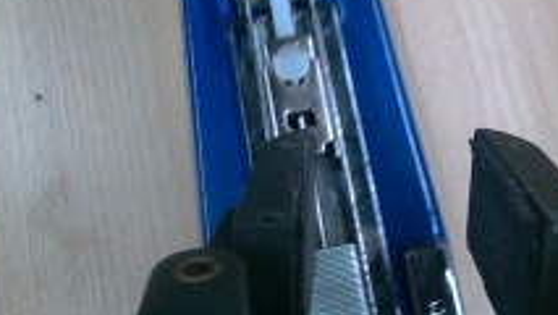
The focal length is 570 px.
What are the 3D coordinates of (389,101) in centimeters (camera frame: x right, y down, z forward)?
(2.7, -1.4, 13.8)

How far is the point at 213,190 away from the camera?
0.453 ft

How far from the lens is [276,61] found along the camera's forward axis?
0.118 meters

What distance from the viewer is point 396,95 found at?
5.46 inches

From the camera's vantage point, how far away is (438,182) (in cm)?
14.3

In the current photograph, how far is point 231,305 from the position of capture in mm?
64

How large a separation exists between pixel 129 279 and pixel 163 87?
0.049 meters

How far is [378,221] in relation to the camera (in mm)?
121

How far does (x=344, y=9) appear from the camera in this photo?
0.142 meters

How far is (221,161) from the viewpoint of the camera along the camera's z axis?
0.138 metres

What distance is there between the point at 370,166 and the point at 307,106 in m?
0.027

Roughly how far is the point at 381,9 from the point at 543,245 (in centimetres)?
8.9

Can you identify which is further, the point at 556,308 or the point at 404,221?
the point at 404,221

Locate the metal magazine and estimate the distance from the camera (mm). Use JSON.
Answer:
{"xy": [320, 111], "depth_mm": 117}

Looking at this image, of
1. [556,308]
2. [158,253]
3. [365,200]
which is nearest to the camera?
[556,308]

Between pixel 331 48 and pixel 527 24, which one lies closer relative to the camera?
pixel 331 48

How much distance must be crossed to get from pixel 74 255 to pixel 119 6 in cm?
6.6

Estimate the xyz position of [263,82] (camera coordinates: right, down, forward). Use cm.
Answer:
(-0.3, -1.5, 11.9)
